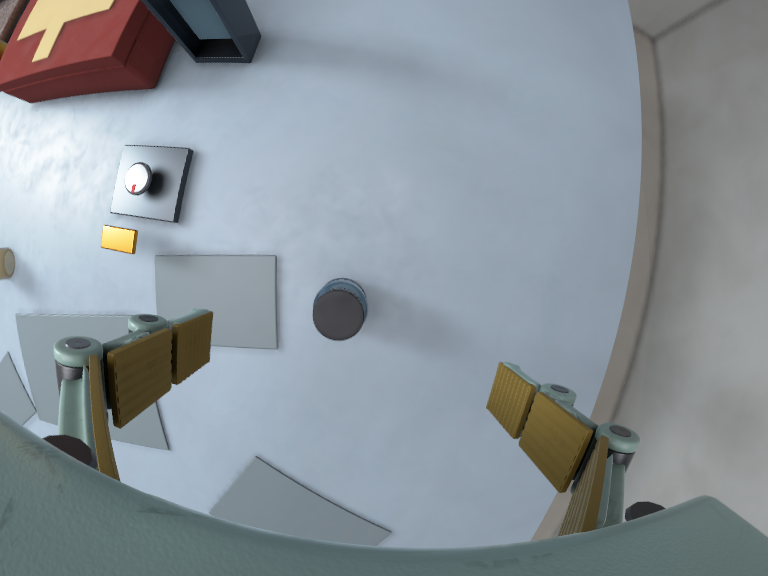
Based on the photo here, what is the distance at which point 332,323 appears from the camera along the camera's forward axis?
32.6 centimetres

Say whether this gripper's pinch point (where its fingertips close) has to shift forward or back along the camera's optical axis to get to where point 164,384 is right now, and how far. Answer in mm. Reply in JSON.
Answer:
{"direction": "back", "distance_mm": 62}

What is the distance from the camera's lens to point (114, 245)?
0.327 metres

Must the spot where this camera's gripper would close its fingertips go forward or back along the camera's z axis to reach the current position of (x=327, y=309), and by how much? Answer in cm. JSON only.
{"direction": "forward", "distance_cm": 13.0}

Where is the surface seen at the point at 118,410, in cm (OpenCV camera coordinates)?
(-10.1, 4.7, 9.5)

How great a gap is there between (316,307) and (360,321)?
0.147 feet

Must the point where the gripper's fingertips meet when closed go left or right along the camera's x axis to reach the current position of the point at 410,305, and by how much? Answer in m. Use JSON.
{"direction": "right", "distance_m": 0.051}

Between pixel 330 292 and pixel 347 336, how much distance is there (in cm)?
4.6

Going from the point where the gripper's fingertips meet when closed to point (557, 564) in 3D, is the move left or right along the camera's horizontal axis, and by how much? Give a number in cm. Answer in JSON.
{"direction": "right", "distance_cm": 3.6}

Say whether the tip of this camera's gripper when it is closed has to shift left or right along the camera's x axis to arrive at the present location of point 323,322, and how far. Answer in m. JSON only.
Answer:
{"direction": "left", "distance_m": 0.041}

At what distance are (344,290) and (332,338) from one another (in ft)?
0.160

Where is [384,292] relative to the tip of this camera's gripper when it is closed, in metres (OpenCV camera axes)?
(0.018, -0.040, 0.223)

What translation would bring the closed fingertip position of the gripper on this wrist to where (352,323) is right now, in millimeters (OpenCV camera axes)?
(-13, -11, 134)

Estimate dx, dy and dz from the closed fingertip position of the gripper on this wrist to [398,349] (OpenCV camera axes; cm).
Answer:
(3.6, 3.3, 23.3)

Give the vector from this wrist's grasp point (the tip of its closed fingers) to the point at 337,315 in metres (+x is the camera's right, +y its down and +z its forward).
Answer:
(-0.027, -0.019, 0.132)

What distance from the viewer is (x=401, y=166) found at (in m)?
0.401

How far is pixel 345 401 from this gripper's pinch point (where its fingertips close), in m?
0.261

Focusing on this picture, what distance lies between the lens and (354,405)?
43.2 cm

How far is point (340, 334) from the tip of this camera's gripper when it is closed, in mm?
136

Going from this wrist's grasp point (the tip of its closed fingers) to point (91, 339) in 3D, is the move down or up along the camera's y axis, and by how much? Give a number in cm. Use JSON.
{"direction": "up", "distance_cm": 2.6}
